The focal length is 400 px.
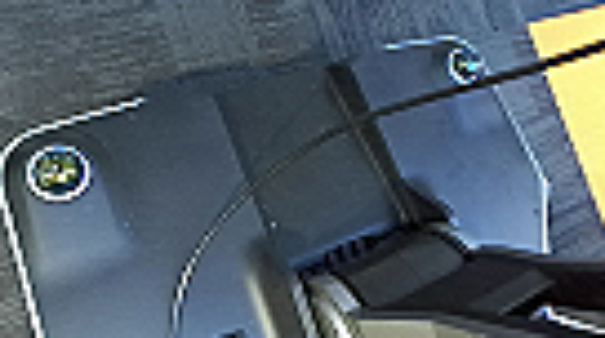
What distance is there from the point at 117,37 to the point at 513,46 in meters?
0.97

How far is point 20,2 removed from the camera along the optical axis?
642 millimetres

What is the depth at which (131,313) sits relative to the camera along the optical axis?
36.7 cm

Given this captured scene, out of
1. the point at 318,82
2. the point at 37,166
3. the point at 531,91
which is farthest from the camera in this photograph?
the point at 531,91

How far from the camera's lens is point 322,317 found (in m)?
0.37

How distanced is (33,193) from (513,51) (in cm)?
113.1

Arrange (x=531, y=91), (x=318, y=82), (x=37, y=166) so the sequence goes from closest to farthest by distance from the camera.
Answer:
(x=37, y=166) → (x=318, y=82) → (x=531, y=91)

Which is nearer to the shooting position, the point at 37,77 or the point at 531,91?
the point at 37,77

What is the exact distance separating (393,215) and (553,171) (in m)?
0.79

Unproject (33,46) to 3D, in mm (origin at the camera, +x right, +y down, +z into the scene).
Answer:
(-434, -197, 637)

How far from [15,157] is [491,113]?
593 millimetres

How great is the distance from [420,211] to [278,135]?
202 mm

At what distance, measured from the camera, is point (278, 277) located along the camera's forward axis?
0.41 m

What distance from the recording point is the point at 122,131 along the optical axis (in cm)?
41.7

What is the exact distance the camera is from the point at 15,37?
0.63 meters

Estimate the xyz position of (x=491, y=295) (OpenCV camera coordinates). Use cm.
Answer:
(13.6, 9.1, 28.6)

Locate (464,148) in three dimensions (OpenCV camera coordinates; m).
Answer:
(0.222, -0.027, 0.552)

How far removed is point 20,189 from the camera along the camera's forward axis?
1.205 ft

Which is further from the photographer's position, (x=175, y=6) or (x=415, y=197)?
(x=175, y=6)

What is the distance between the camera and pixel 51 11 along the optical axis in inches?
25.89

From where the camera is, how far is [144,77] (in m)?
0.70

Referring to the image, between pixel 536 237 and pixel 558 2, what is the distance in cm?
96.2

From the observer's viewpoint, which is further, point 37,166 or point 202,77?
point 202,77
